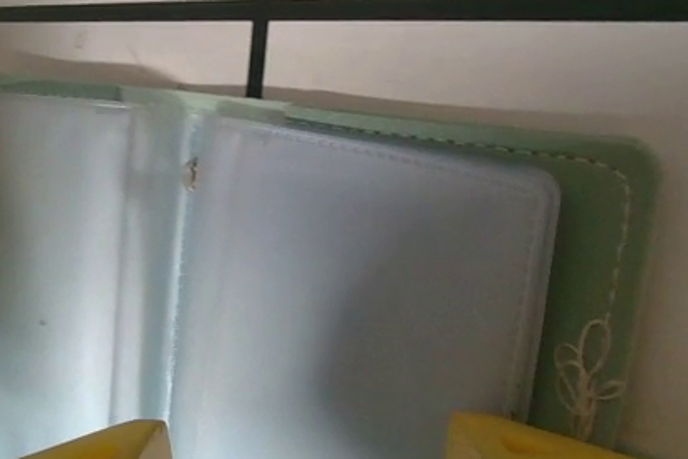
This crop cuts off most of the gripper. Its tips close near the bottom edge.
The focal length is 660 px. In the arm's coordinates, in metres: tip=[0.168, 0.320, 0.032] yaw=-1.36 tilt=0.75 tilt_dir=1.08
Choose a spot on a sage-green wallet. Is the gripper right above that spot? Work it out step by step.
Sage-green wallet: pixel (289, 282)
Spot straight below the gripper: (361, 422)
Offset right in the image: about -0.013 m
Offset up in the image: about 0.022 m
Image right, in the arm's axes = (cos(yaw), sin(yaw)) = (cos(-1.36), sin(-1.36)) = (0.209, -0.978)
Image up, in the arm's axes = (-sin(yaw), cos(yaw)) = (0.978, 0.209)
Move = offset right * image right + offset up * image up = -0.013 * (0.209, -0.978) + 0.022 * (0.978, 0.209) = (0.019, 0.017) m
Target = tip + move = (0.168, 0.320) + (0.019, 0.017) = (0.187, 0.337) m
Distance to move = sqrt(0.019^2 + 0.017^2) = 0.025 m
Lined up (within 0.02 m)? 0.025 >= 0.02, so no
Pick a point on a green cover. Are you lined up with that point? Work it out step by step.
Green cover: pixel (607, 174)
Spot straight below the gripper: (361, 422)
Offset right in the image: about 0.036 m
Offset up in the image: about 0.038 m
Image right, in the arm's axes = (cos(yaw), sin(yaw)) = (cos(-1.36), sin(-1.36)) = (0.209, -0.978)
Image up, in the arm's axes = (-sin(yaw), cos(yaw)) = (0.978, 0.209)
Move = offset right * image right + offset up * image up = 0.036 * (0.209, -0.978) + 0.038 * (0.978, 0.209) = (0.045, -0.027) m
Target = tip + move = (0.168, 0.320) + (0.045, -0.027) = (0.213, 0.293) m
Distance to move = sqrt(0.045^2 + (-0.027)^2) = 0.052 m
Lined up (within 0.02 m)? 0.052 >= 0.02, so no
